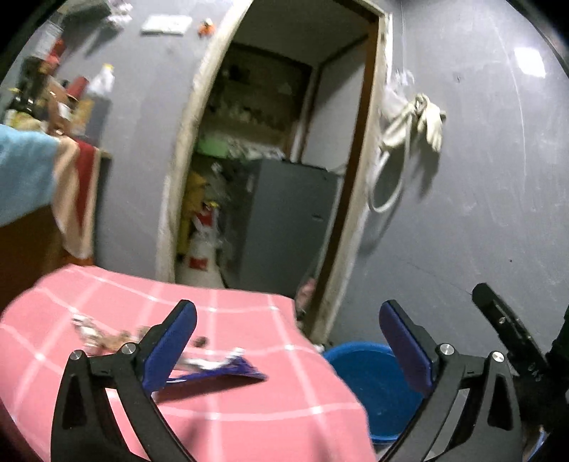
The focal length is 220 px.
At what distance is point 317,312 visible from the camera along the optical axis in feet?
3.342

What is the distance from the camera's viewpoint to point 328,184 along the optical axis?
123.1 centimetres

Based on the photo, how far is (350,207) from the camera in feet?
2.956

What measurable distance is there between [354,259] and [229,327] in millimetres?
731

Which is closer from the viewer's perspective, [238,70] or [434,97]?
[434,97]

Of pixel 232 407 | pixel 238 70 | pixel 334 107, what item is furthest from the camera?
pixel 238 70

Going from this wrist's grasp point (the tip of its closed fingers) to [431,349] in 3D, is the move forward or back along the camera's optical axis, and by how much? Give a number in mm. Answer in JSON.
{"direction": "back", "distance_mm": 68}

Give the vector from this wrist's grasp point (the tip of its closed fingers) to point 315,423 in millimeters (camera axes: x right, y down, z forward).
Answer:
(30, 153, 31)

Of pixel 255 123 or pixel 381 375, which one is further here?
pixel 255 123

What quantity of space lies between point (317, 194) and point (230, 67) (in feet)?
5.103

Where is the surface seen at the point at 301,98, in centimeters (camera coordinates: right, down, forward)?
(15.3, -136.3, 179.8)

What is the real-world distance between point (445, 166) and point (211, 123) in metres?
1.769

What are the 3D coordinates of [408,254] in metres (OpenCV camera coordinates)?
(0.476, 0.060, 0.754)

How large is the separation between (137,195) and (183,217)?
964mm

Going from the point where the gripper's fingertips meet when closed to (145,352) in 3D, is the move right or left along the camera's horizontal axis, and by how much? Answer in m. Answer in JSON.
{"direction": "left", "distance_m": 0.051}

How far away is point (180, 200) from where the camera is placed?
2.166 ft

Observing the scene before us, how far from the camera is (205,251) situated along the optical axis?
61.38 inches

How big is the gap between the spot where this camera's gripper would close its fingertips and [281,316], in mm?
243

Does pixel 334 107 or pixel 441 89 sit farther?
pixel 334 107

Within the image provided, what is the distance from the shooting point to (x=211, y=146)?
158.8 centimetres

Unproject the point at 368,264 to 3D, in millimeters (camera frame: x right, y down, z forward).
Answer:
(380, 114, 947)

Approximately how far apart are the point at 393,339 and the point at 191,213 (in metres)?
1.606

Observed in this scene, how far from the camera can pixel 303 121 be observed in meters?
1.804

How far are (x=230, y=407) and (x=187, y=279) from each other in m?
1.372

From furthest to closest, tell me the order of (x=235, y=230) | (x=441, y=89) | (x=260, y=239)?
(x=235, y=230) > (x=260, y=239) > (x=441, y=89)

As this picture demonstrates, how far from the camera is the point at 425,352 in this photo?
0.062m

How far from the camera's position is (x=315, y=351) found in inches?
11.43
